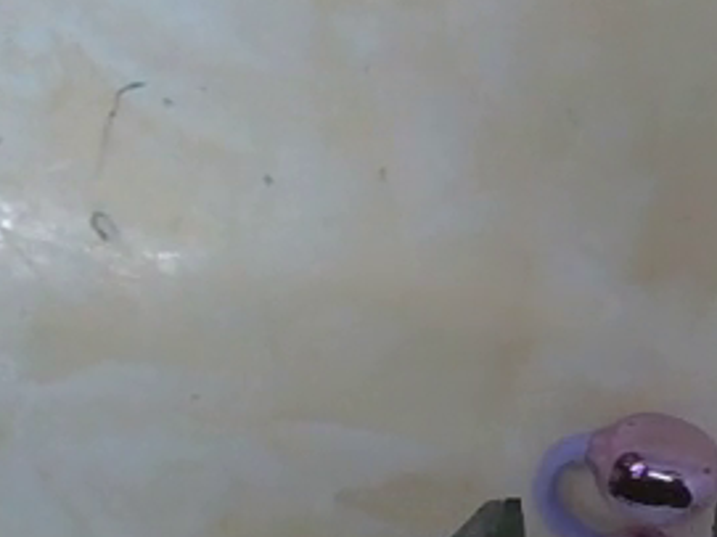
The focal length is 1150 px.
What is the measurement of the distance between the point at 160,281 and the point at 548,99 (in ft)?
0.19

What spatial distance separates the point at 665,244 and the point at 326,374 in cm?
5.0

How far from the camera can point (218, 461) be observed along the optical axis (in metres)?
0.17

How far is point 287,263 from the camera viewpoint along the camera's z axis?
16.1cm

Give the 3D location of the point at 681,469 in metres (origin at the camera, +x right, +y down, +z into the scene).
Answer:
(0.045, 0.028, 0.155)

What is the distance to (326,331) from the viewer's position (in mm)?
163

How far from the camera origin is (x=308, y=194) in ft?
0.52

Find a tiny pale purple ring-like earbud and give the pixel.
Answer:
[638, 498]

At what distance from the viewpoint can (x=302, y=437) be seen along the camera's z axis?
0.17 m

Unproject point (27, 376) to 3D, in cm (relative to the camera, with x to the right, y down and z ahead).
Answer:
(-4.3, 1.5, 16.8)

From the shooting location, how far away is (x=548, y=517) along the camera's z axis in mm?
167

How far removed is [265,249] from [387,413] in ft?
0.09

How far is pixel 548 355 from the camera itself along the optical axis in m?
0.16

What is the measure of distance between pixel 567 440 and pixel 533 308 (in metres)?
0.02

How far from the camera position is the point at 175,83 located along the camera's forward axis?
15.6 cm
